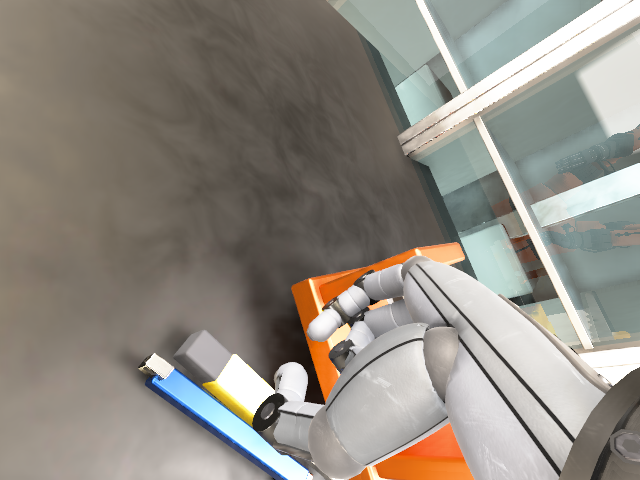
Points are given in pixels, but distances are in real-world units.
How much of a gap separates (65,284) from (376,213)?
420mm

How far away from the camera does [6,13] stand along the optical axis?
20.5cm

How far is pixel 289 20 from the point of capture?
0.547m

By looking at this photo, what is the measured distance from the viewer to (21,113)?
19.0cm

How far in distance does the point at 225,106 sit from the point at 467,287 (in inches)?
12.86

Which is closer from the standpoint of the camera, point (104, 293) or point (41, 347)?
point (41, 347)

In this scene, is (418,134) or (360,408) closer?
(360,408)

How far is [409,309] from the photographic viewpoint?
10.0 cm

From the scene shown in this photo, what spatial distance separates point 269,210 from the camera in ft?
1.057

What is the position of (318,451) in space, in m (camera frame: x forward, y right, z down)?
(0.082, 0.000, 0.057)

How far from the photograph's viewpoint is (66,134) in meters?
0.205

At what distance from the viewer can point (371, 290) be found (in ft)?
0.471

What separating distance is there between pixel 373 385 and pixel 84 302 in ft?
0.596

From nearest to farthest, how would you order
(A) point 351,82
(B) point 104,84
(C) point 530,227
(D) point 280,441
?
(D) point 280,441
(B) point 104,84
(C) point 530,227
(A) point 351,82

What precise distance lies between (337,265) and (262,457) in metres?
0.216

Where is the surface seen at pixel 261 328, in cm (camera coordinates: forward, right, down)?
(26.0, -5.0, 7.5)

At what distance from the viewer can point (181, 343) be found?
0.208 meters

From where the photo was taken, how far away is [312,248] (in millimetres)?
351

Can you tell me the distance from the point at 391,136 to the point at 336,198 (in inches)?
15.15

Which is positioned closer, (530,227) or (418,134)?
(530,227)

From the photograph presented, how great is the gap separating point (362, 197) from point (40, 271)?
40.5cm

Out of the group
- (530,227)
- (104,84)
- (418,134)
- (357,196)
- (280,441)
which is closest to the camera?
(280,441)

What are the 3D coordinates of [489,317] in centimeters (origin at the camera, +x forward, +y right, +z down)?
(7.3, 4.0, 1.8)
